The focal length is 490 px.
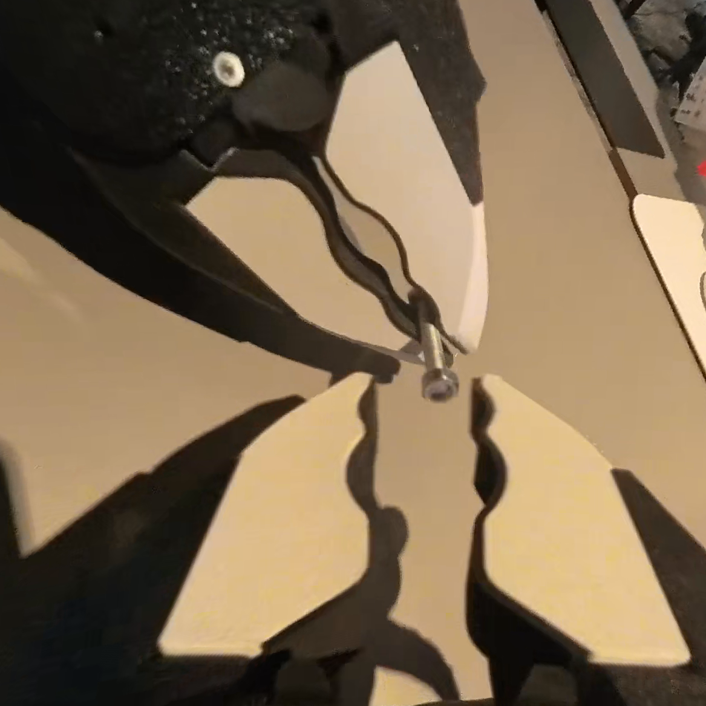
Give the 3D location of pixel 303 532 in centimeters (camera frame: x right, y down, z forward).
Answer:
(-0.7, 2.9, 7.6)

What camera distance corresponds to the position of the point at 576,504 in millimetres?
75

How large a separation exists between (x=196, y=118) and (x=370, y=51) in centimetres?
4.0

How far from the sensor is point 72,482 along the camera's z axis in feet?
0.463

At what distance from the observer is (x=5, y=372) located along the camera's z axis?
0.484 ft

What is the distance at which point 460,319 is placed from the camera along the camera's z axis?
5.84 inches

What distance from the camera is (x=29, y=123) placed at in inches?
7.24

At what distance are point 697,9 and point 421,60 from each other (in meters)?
5.600

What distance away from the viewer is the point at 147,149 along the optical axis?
12.4cm

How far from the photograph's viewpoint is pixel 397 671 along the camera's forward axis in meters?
0.150

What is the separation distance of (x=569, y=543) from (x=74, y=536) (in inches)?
4.97

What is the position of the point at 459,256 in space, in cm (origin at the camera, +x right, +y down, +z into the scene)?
(3.1, -2.6, 13.7)

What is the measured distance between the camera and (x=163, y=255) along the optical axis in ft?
0.600

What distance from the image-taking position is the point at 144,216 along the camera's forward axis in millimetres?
136

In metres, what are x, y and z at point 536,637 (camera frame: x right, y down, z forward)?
(0.025, 0.038, 0.058)

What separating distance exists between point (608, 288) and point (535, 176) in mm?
87

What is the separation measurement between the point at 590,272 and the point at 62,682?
0.323 metres
